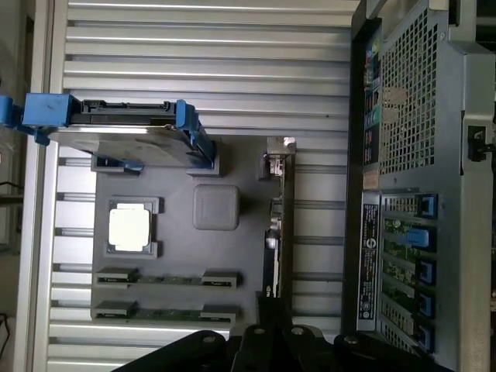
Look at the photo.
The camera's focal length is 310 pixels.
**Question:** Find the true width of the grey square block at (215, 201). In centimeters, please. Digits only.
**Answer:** 2.9

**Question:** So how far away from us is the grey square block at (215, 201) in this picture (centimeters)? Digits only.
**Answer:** 18.9

